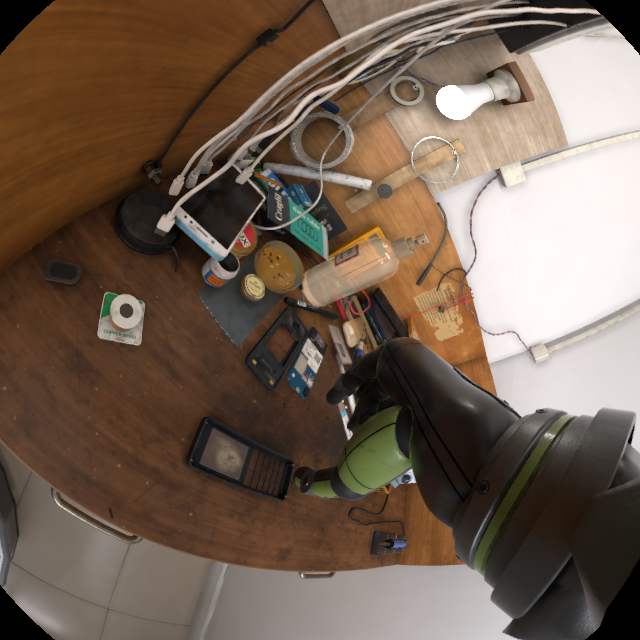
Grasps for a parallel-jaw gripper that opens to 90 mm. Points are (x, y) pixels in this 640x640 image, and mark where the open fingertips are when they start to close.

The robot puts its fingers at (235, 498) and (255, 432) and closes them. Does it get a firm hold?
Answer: Yes

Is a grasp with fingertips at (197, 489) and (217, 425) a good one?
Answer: No

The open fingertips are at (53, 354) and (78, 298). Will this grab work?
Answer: No

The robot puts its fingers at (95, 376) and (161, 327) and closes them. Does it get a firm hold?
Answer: No

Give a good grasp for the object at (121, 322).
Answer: [[100, 300], [147, 333]]

